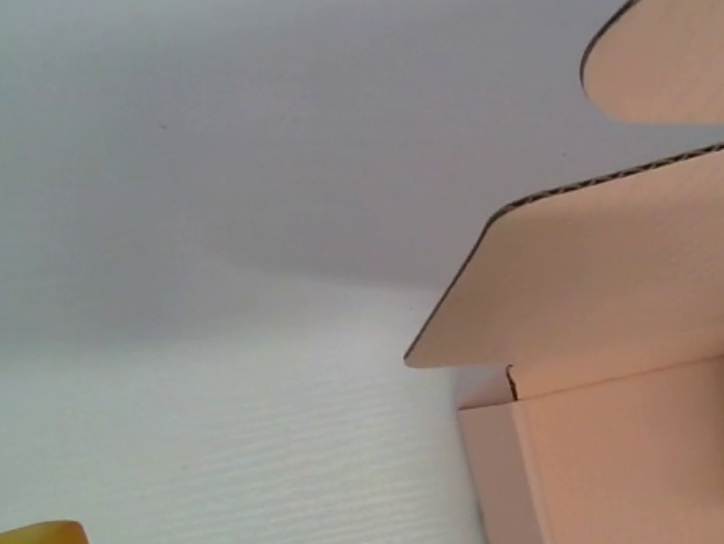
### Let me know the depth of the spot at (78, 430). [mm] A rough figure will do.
I'd estimate 188 mm.

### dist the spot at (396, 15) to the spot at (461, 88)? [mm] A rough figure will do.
Around 37 mm.

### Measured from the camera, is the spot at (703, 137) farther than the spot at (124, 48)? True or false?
true

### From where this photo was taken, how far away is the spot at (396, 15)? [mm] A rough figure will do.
Depth: 247 mm.

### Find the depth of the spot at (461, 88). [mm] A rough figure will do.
It's about 247 mm away.

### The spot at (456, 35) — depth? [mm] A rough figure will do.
The depth is 252 mm.

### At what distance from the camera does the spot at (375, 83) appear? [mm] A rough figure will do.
That's 238 mm.

